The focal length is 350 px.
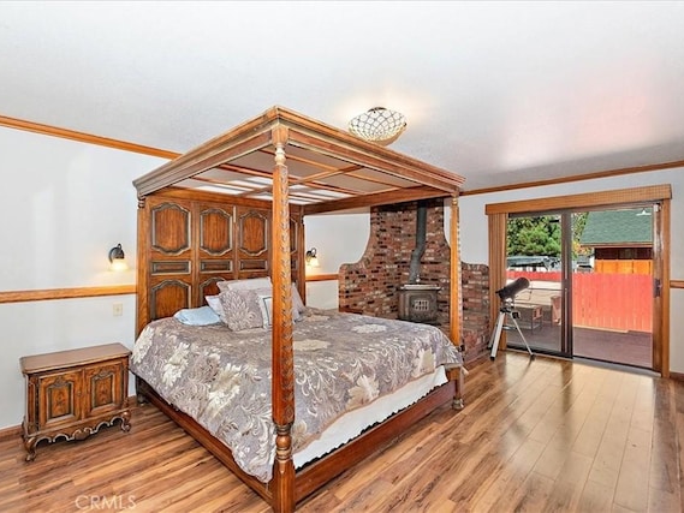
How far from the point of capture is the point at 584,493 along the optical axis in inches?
81.6

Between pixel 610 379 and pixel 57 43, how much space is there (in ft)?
17.9

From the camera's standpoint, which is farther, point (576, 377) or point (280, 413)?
point (576, 377)

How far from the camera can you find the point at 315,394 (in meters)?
2.00

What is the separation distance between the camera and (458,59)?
183cm

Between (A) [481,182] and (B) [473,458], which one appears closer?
(B) [473,458]

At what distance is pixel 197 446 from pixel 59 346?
1.43 meters

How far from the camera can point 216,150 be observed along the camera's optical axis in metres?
2.05

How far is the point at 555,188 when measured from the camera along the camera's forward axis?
472cm

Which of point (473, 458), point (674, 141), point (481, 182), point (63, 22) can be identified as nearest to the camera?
point (63, 22)

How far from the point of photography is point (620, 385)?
3.79m

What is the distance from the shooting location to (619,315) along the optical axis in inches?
197

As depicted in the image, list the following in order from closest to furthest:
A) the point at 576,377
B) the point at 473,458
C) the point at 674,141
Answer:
the point at 473,458 → the point at 674,141 → the point at 576,377

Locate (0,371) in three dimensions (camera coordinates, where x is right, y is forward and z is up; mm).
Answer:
(-2544, 2556, -859)

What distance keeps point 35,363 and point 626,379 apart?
5.58 m

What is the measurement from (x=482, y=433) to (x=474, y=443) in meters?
0.20

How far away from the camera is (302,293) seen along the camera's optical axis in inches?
184

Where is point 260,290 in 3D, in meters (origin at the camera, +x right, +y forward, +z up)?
(-0.79, 3.38, -0.33)

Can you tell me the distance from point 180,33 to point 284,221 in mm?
978

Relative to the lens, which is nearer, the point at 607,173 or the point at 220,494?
the point at 220,494

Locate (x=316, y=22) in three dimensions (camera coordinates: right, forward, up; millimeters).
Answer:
(-112, 1528, 1021)

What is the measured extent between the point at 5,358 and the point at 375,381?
2755 millimetres

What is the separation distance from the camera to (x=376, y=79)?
2023 mm
